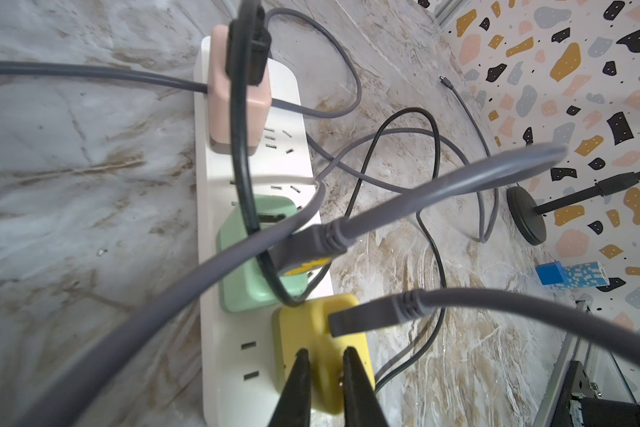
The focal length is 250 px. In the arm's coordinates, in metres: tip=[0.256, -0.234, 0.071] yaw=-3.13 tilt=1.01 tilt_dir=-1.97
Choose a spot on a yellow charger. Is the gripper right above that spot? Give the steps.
Yellow charger: pixel (304, 328)
Spot straight below the gripper: (325, 361)
Error right in the picture ≈ -0.007 m
Error up in the picture ≈ 0.011 m
Picture right, in the arm's axes = (cos(yaw), sin(yaw)) = (cos(-3.13), sin(-3.13)) = (-1.000, -0.012)
Picture up, in the arm's axes = (-sin(yaw), cos(yaw)) = (0.012, -1.000)
Move = error right * picture right + error up * picture up = -0.007 * (-1.000, -0.012) + 0.011 * (0.012, -1.000) = (0.007, -0.011) m
New position = tip + move = (0.256, -0.234) + (0.007, -0.011) = (0.263, -0.245) m
Length of the move = sqrt(0.007^2 + (-0.011)^2) = 0.013 m
Lined up (within 0.02 m)? 0.013 < 0.02, so yes
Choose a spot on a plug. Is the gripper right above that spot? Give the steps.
Plug: pixel (361, 317)
Spot straight below the gripper: (325, 361)
Error right in the picture ≈ -0.001 m
Error up in the picture ≈ 0.014 m
Picture right, in the arm's axes = (cos(yaw), sin(yaw)) = (cos(-3.13), sin(-3.13)) = (-1.000, -0.012)
Picture up, in the arm's axes = (-sin(yaw), cos(yaw)) = (0.012, -1.000)
Move = error right * picture right + error up * picture up = -0.001 * (-1.000, -0.012) + 0.014 * (0.012, -1.000) = (0.001, -0.014) m
New position = tip + move = (0.256, -0.234) + (0.001, -0.014) = (0.257, -0.248) m
Length of the move = sqrt(0.001^2 + (-0.014)^2) = 0.014 m
Lined up (within 0.02 m)? 0.014 < 0.02, so yes
